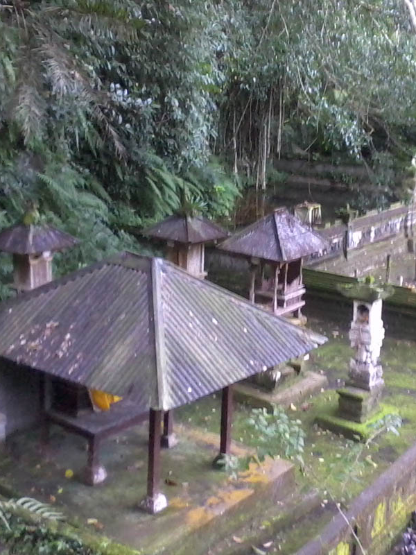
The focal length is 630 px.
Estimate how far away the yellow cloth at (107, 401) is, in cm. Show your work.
Edges: (88, 392), (121, 399)
Actual size ≈ 25.2 cm
Apparent size = √((121 - 88)² + (399 - 392)²) = 34 px
Depth = focal length · actual size / apparent size = 630 · 25.2 / 34 = 466.9 cm
